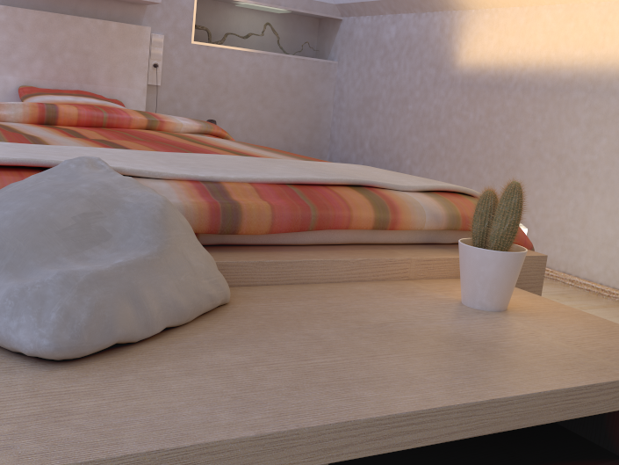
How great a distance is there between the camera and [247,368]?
1.13m

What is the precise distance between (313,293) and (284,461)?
0.68 m

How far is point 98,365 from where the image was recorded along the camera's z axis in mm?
1085

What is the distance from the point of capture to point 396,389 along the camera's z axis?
111 cm

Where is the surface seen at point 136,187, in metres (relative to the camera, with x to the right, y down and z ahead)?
(-0.32, -0.08, 1.44)

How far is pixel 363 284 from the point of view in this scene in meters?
1.73

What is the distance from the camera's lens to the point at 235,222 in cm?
165

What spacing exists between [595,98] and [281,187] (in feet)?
6.76

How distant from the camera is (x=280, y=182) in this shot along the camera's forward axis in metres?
1.85

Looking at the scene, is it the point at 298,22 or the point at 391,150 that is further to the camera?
the point at 298,22

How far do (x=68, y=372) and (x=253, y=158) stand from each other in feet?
4.19

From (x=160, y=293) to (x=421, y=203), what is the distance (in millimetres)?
901

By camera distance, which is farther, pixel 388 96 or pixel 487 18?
pixel 388 96

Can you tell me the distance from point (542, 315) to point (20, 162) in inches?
43.7

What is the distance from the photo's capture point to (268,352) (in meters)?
1.21

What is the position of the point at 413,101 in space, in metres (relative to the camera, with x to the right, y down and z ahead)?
(0.59, -0.75, 4.43)

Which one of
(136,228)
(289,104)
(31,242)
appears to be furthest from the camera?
(289,104)

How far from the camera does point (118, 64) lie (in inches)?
169

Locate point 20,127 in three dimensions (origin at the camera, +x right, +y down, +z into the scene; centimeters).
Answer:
(-100, -36, 270)

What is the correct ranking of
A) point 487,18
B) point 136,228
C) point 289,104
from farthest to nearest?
point 289,104, point 487,18, point 136,228

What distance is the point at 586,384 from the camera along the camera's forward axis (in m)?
1.21

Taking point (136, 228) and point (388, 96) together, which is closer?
point (136, 228)

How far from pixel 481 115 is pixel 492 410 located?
3.03m
